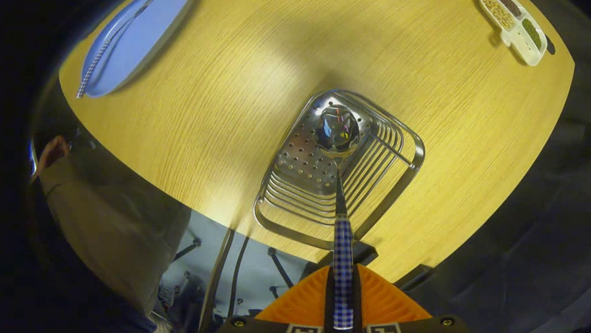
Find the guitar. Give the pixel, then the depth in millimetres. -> I can't see the guitar here.
Which is nearer in depth, the point at (305,70) or the point at (470,317)? Reply in plain English. -> Weighing the point at (305,70) against the point at (470,317) for camera distance, the nearer is the point at (305,70).
